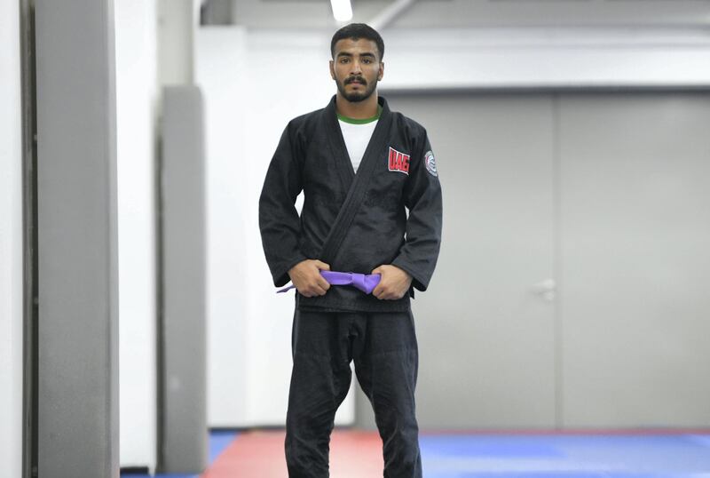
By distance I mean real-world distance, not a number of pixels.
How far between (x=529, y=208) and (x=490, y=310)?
714 mm

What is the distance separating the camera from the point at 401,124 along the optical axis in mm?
4687

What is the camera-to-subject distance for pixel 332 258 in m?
4.48

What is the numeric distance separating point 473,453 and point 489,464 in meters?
0.78

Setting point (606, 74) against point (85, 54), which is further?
point (606, 74)

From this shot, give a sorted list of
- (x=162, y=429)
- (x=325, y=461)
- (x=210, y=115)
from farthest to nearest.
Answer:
(x=210, y=115), (x=162, y=429), (x=325, y=461)

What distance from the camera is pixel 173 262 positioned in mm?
8070

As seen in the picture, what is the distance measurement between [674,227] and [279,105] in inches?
106

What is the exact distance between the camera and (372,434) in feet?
35.2

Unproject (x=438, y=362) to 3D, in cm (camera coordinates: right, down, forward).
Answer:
(54, 80, 1138)

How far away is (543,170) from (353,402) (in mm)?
1951

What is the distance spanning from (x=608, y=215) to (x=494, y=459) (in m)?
2.96

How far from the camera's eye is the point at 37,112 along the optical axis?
5039mm

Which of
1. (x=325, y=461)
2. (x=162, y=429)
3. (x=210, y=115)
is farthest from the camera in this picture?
(x=210, y=115)

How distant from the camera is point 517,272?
37.4ft

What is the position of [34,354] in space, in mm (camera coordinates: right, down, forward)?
(-932, 334, 5102)

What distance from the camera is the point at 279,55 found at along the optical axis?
11.2 metres

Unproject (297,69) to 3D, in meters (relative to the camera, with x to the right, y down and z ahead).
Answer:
(-0.37, -1.08, 11.20)

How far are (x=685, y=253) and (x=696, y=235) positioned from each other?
5.5 inches

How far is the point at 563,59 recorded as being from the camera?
11.1 metres

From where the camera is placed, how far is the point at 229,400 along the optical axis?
432 inches

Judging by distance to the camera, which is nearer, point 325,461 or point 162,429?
point 325,461

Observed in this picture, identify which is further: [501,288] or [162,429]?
[501,288]
